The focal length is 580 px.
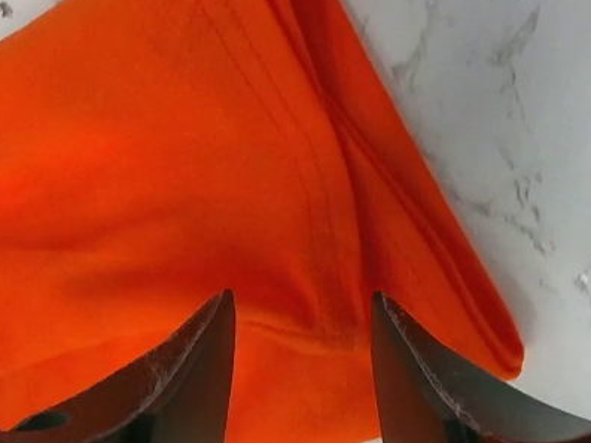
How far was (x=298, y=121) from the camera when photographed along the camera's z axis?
16.7cm

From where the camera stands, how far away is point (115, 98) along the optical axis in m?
0.174

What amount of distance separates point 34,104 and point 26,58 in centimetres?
1.4

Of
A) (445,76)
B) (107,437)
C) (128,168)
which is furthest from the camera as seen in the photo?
(128,168)

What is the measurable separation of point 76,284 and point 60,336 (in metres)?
0.026

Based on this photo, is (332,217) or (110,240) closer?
(332,217)

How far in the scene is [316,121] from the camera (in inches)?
6.52

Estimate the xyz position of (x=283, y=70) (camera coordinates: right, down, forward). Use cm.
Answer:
(-0.3, -4.2, 16.1)

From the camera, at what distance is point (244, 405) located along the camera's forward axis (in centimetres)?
20.3

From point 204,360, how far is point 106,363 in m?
0.145

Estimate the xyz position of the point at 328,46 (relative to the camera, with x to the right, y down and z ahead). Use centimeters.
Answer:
(0.9, -4.9, 16.5)

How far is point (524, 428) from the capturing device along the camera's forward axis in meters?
0.067

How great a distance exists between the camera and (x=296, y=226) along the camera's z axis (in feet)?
0.578

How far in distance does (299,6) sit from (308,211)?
0.058 metres

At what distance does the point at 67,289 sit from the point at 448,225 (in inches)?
5.27

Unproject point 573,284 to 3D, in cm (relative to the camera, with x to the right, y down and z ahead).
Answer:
(7.9, 1.8, 16.2)

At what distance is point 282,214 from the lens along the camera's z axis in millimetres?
177

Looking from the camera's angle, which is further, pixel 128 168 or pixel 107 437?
pixel 128 168

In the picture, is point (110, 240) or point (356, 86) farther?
point (110, 240)

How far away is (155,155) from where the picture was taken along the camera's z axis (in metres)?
0.183

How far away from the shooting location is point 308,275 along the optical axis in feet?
0.580

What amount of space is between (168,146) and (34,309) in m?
0.090

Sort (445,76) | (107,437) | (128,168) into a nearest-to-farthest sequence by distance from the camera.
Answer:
(107,437), (445,76), (128,168)
